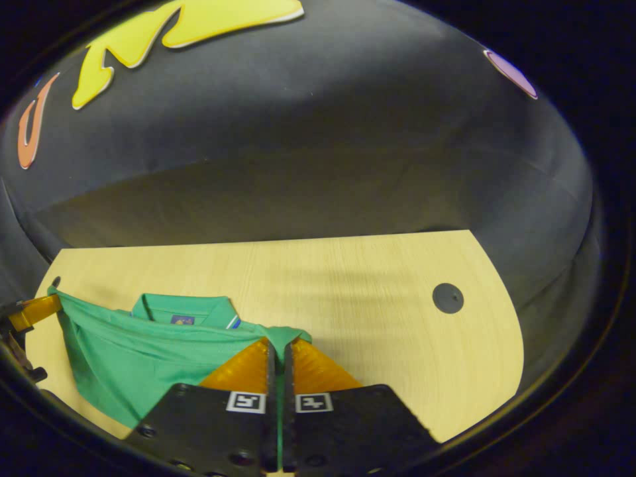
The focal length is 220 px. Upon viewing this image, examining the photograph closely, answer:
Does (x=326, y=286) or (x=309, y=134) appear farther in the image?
(x=326, y=286)

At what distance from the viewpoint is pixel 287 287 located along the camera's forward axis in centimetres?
27.3

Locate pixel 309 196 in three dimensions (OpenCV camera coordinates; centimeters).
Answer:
(-1.0, -6.0, 26.4)

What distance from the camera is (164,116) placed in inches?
5.61

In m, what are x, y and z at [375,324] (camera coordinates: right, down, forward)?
(0.074, 0.116, 0.232)

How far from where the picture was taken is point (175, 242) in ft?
1.06

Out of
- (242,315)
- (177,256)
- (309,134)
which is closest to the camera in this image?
(309,134)

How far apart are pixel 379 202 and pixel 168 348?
344 millimetres

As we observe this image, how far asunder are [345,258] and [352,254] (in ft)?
0.05

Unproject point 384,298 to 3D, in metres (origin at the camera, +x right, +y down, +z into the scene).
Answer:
(0.090, 0.087, 0.261)

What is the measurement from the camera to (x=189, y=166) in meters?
0.20

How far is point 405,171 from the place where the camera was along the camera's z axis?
0.775 ft

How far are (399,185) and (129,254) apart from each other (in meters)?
0.50

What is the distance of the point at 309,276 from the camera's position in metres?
0.29

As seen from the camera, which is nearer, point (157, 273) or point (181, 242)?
point (157, 273)

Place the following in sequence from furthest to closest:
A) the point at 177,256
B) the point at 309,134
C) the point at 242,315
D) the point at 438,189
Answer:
the point at 177,256, the point at 438,189, the point at 242,315, the point at 309,134

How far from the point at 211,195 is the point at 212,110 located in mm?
126

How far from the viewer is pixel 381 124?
0.18 m

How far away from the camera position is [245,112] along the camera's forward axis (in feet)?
0.53

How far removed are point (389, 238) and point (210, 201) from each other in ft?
0.93

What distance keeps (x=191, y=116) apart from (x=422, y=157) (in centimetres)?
26.0

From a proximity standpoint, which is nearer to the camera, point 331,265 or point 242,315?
point 242,315

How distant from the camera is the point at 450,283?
27.4 cm
